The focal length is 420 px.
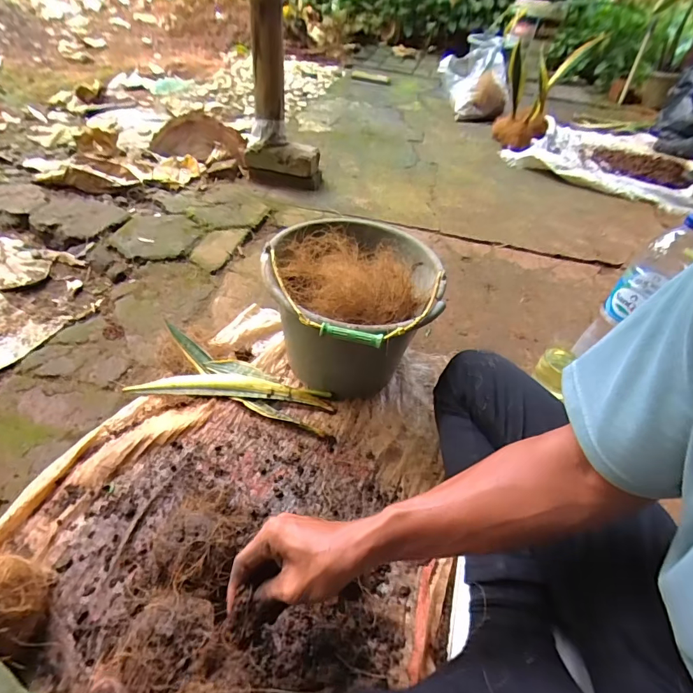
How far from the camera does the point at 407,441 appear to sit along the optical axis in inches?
25.31

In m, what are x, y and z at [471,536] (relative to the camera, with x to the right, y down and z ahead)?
(0.106, 0.161, 0.355)

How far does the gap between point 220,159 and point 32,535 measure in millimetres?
1208

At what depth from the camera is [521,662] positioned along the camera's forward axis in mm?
388

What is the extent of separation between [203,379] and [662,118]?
8.506 ft

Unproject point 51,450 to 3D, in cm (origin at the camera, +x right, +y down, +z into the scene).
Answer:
(-41.3, 14.5, 58.8)

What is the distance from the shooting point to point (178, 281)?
35.99 inches

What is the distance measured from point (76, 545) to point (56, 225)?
0.823 meters

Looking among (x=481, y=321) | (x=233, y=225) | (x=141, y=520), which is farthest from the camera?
(x=233, y=225)

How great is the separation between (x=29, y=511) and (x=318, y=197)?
1.034 meters

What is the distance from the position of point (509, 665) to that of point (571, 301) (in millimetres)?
828

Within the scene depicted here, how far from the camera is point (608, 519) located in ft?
1.095

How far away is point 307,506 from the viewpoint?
0.558 meters

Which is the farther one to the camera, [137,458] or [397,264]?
[397,264]

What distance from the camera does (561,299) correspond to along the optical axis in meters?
1.002

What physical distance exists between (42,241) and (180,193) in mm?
385

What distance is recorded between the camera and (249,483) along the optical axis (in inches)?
22.54

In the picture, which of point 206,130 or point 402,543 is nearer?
point 402,543

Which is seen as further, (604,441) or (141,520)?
(141,520)

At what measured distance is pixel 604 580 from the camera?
394mm

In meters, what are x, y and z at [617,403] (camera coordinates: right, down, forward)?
(0.191, 0.040, 0.296)

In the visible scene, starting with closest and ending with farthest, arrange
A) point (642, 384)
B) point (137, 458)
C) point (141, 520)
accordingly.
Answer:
point (642, 384) < point (141, 520) < point (137, 458)

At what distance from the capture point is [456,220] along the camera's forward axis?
123.1cm
